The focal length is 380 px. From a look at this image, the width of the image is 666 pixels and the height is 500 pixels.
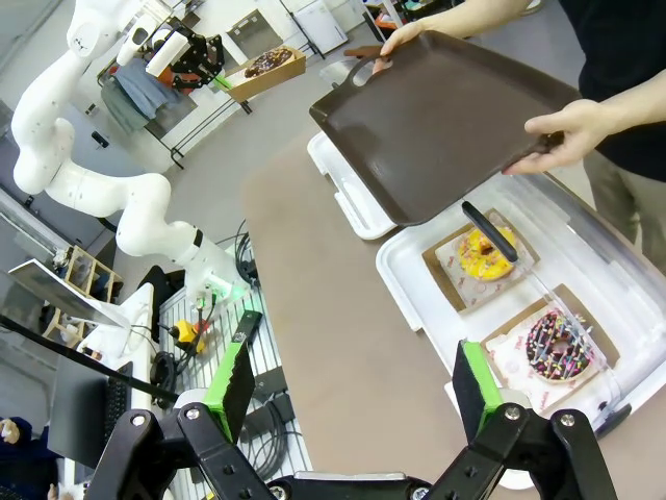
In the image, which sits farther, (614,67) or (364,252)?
(364,252)

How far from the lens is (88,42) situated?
1.525ft

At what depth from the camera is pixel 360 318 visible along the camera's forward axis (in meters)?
0.63

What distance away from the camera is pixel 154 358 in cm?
103.0

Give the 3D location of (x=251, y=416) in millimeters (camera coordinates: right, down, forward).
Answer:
(-188, 361, 800)

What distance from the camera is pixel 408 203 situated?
1.660ft

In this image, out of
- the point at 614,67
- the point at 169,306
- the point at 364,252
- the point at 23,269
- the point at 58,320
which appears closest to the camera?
the point at 614,67

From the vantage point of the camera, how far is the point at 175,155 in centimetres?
438.1

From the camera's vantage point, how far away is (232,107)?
4366 millimetres

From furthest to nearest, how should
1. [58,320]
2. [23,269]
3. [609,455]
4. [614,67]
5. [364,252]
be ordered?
[58,320] → [23,269] → [364,252] → [614,67] → [609,455]

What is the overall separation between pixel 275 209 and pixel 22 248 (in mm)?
3656

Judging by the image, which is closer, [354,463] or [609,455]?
[609,455]

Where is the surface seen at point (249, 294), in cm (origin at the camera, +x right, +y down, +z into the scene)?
(-23.7, 10.0, 104.1)

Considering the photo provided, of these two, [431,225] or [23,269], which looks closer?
[431,225]

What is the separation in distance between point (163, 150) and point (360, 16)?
301.4cm

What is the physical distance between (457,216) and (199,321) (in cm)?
75.9

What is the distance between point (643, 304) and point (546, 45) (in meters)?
2.64

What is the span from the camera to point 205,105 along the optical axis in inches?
165.48

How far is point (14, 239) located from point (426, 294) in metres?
4.11

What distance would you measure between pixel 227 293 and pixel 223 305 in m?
0.04

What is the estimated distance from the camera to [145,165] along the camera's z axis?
4232mm

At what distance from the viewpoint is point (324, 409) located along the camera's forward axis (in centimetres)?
57.2

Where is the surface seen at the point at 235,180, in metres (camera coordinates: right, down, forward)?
(-0.869, -0.691, 3.233)
